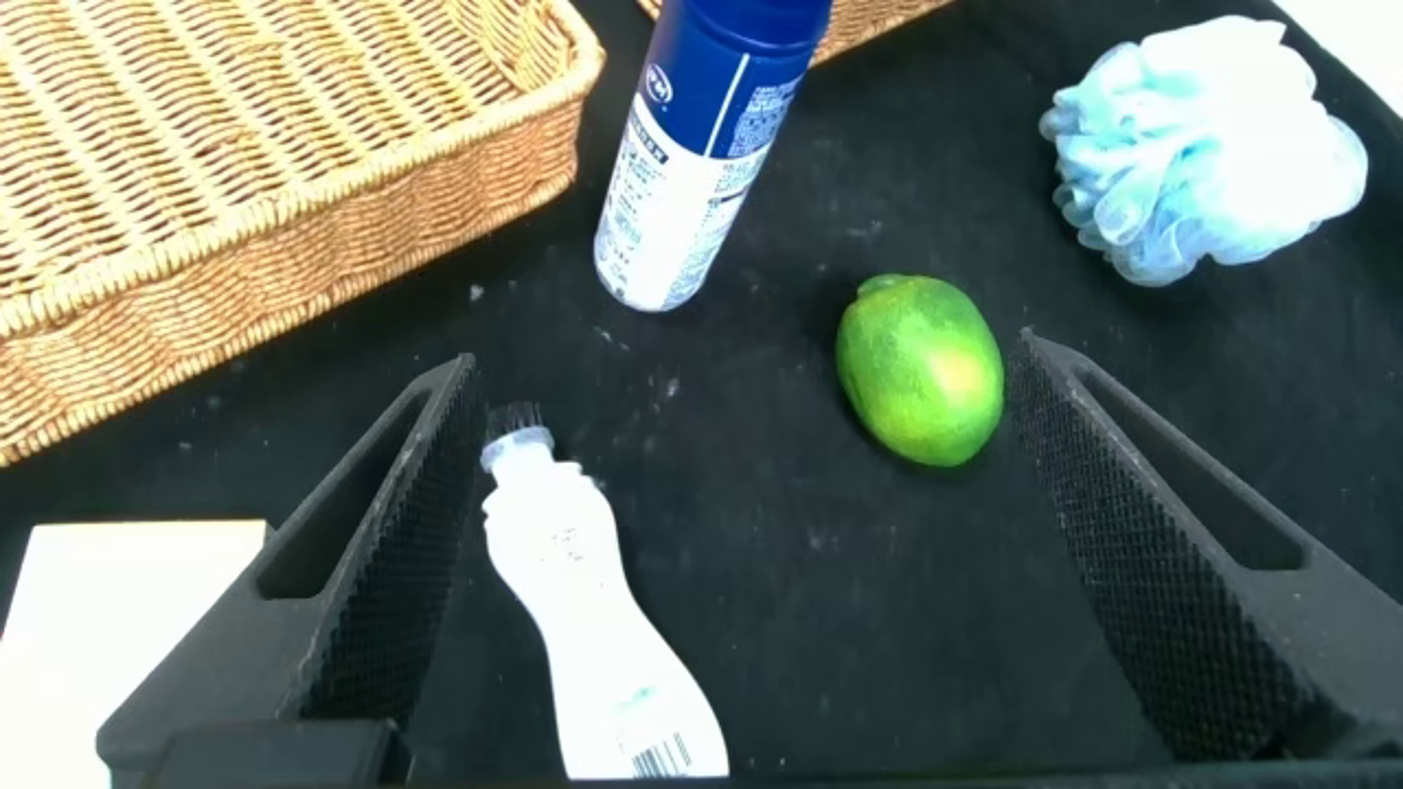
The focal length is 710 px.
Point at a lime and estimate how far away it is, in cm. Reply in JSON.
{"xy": [917, 349], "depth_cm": 27.3}
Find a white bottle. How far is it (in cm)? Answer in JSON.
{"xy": [636, 719], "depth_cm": 21.3}
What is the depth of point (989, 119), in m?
0.426
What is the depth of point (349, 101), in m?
0.306
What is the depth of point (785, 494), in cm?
29.5
